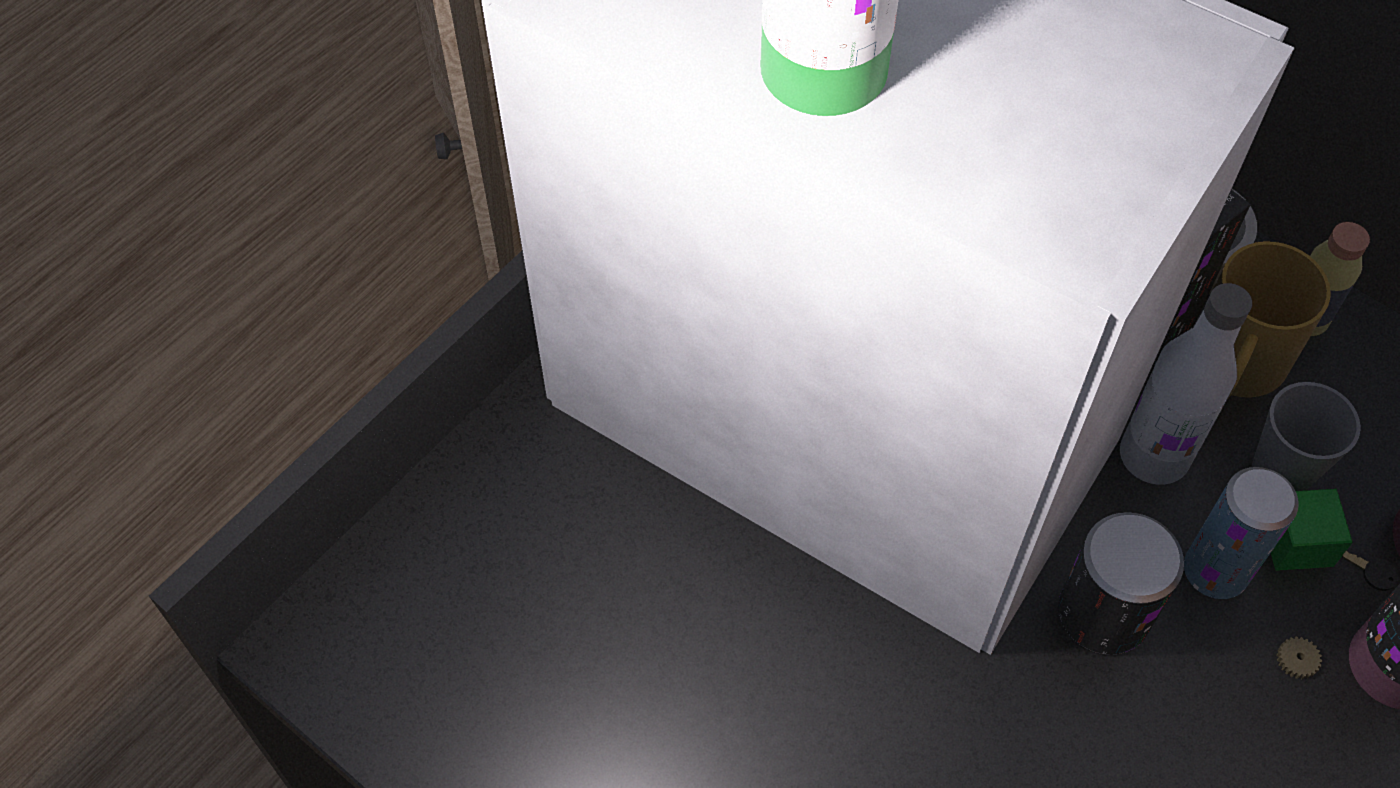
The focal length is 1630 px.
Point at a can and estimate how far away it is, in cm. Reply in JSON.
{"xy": [1120, 583], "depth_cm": 120.3}
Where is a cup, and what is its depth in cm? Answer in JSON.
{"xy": [1307, 430], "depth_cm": 135.6}
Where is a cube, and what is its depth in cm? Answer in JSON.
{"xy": [1314, 533], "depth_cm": 129.2}
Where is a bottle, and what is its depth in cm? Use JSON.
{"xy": [1186, 391], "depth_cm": 124.8}
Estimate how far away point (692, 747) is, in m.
1.254
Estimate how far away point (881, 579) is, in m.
1.293
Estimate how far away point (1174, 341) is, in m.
1.259
